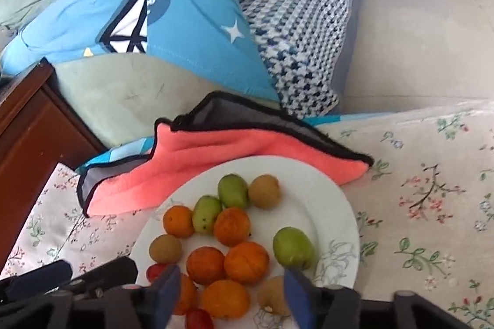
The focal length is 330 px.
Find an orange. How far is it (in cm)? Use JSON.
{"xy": [226, 299], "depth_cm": 21.3}
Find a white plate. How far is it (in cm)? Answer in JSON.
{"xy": [314, 206], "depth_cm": 25.1}
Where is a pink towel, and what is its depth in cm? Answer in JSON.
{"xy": [182, 156], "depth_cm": 33.3}
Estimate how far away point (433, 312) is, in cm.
7.0
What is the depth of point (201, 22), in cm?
29.3
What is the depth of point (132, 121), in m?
0.46
